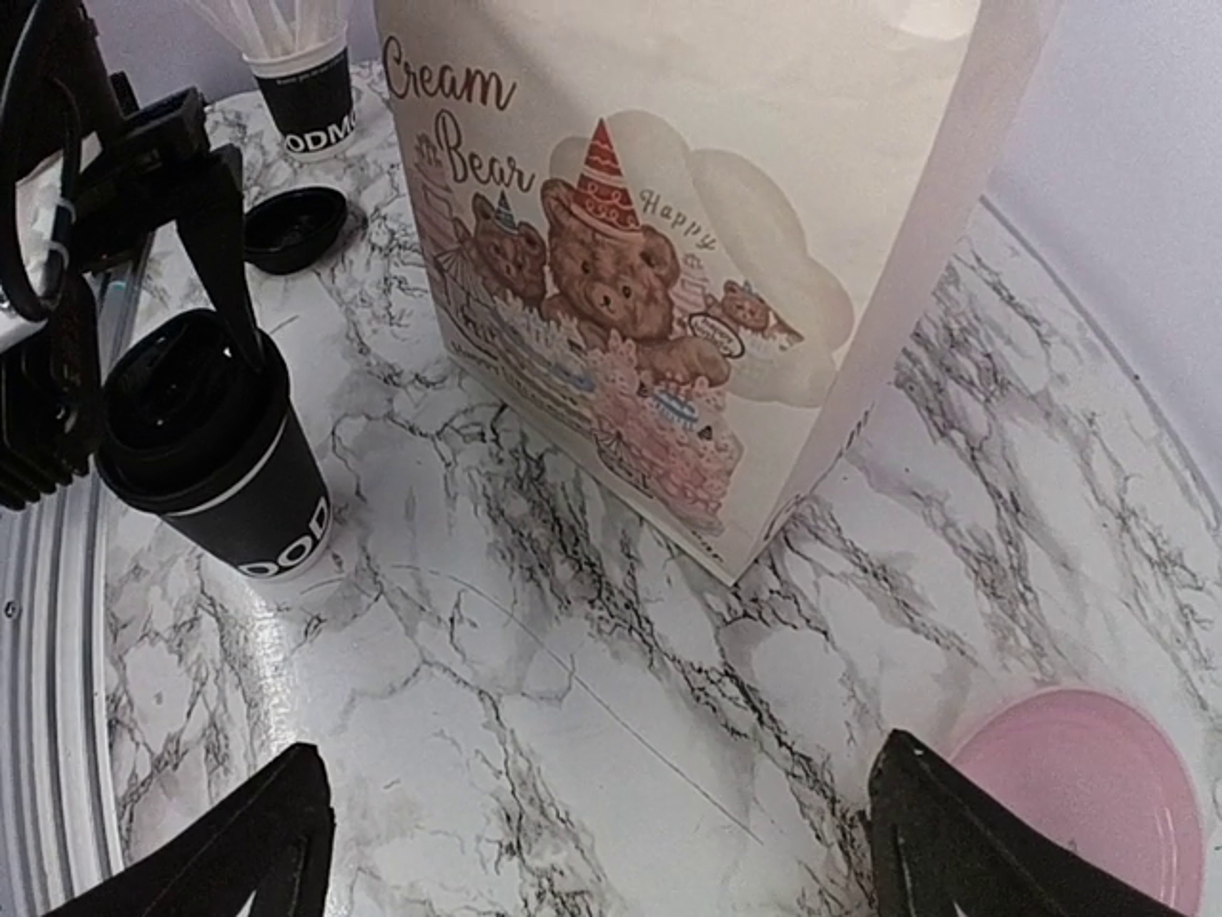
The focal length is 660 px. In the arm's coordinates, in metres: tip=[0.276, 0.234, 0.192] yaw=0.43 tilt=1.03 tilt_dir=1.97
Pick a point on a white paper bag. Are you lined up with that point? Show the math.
White paper bag: pixel (694, 209)
Spot straight below the gripper: (580, 819)
Gap right in the image ≈ 0.027 m
Gap up in the image ≈ 0.138 m
Image right, in the arm's axes = (cos(yaw), sin(yaw)) = (cos(0.43), sin(0.43)) = (0.909, 0.417)
Image up, in the arm's axes = (-sin(yaw), cos(yaw)) = (-0.417, 0.909)
Move = gap right × image right + gap up × image up = 0.027 × (0.909, 0.417) + 0.138 × (-0.417, 0.909) = (-0.033, 0.137) m
Goal = tip + move = (0.276, 0.234) + (-0.033, 0.137) = (0.243, 0.371) m
Length of the move = √((-0.033)² + 0.137²) = 0.141 m
Lined up (within 0.02 m)? 0.141 ≥ 0.02, so no
